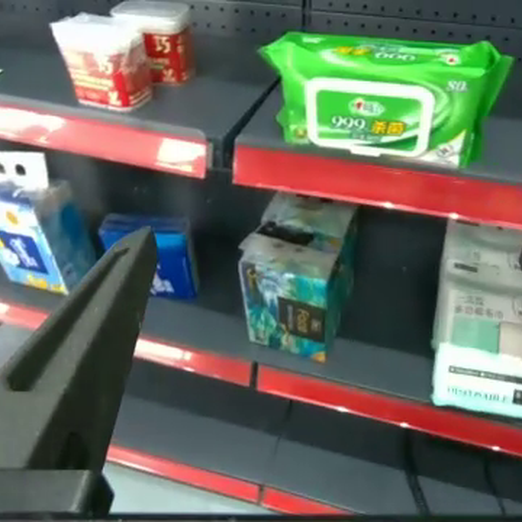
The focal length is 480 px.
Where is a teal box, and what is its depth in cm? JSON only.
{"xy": [28, 218], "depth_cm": 73.2}
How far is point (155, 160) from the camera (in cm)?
51.1
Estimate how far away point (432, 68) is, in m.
0.40
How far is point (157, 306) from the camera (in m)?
0.84
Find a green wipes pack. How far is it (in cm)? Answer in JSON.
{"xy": [386, 96], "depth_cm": 41.7}
